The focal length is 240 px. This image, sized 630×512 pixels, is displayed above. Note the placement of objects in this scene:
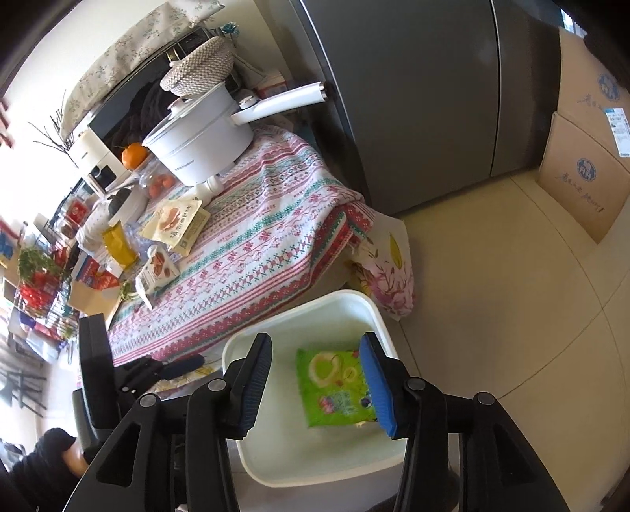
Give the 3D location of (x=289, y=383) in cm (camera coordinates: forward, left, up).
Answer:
(40.3, 4.9, -19.0)

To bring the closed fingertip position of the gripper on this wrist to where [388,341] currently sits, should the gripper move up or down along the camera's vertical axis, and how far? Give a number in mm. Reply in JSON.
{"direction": "down", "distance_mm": 36}

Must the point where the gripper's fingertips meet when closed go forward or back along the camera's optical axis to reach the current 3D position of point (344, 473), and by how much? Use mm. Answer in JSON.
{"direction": "forward", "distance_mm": 71}

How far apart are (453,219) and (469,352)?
1.188 feet

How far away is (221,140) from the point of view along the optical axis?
41.9 centimetres

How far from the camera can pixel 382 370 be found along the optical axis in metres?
0.09

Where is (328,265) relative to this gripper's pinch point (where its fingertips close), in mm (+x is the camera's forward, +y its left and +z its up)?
(186, -15, 52)

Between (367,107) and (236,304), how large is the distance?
0.39 m

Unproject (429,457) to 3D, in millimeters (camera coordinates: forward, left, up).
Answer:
(45, -29, -47)

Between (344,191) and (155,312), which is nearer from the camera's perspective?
(344,191)

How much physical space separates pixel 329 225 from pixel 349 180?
411 mm

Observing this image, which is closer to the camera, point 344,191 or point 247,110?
point 344,191

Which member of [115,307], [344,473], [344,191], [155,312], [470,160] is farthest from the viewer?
[470,160]

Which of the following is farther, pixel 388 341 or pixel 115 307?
pixel 115 307

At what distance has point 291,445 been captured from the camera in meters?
0.33

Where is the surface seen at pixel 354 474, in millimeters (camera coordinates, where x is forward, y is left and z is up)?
(195, -41, -214)

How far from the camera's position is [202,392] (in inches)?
2.67

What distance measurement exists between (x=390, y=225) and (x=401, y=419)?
1.215 ft

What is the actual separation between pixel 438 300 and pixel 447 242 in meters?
0.17

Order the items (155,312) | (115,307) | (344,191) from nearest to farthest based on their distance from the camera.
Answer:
(344,191) → (155,312) → (115,307)

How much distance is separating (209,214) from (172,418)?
406 millimetres

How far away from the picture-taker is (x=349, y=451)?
0.998 feet

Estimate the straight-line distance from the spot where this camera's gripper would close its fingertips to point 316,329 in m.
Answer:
0.24

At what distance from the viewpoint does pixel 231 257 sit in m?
0.33

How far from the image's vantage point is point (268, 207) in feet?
1.13

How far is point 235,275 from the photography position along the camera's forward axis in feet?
1.01

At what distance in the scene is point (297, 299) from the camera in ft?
1.05
